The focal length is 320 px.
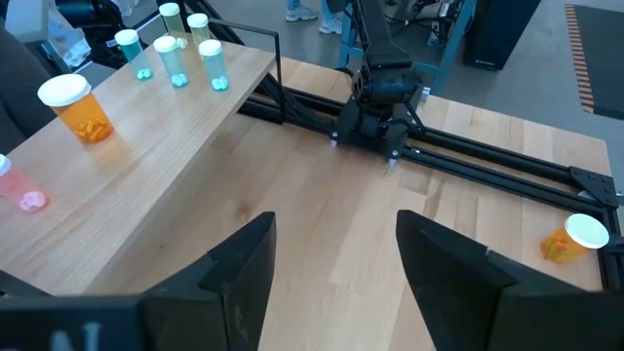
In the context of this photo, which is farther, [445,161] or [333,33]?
[333,33]

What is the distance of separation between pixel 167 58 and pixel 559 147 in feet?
2.160

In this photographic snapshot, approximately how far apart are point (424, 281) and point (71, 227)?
1.094 ft

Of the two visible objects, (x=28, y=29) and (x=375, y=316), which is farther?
(x=28, y=29)

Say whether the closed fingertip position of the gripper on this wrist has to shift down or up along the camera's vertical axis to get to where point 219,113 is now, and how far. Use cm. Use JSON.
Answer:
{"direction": "up", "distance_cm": 9.4}

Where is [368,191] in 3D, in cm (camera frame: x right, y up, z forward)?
(9.1, -2.9, 50.5)

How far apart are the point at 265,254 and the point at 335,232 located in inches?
14.99

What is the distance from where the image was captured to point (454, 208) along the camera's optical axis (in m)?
0.488

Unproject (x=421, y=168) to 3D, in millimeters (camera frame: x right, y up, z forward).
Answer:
(187, 9, 535)

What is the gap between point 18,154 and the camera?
350 mm

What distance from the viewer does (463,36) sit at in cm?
220.2

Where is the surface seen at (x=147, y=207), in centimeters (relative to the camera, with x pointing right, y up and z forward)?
(-16.2, -3.3, 31.2)

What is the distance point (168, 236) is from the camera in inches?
17.84

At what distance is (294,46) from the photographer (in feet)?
7.053

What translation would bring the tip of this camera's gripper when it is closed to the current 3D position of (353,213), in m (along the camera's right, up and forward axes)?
(0.054, -0.041, 0.372)

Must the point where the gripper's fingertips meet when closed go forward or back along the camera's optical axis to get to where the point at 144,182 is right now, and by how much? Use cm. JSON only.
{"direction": "forward", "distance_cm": 22.0}

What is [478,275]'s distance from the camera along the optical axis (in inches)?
2.54

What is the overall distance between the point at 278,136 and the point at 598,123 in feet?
6.830

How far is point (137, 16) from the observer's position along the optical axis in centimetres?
241.1

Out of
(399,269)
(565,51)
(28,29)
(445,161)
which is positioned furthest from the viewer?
(565,51)

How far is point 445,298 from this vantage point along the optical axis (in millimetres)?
77

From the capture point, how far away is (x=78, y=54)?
1.997 m

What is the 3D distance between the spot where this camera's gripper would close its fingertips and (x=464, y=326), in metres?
0.048

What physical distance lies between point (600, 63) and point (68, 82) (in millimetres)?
2949

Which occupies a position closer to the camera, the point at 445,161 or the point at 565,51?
the point at 445,161

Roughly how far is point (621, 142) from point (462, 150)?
1.824 m

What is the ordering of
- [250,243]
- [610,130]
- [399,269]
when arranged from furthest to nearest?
[610,130] → [399,269] → [250,243]
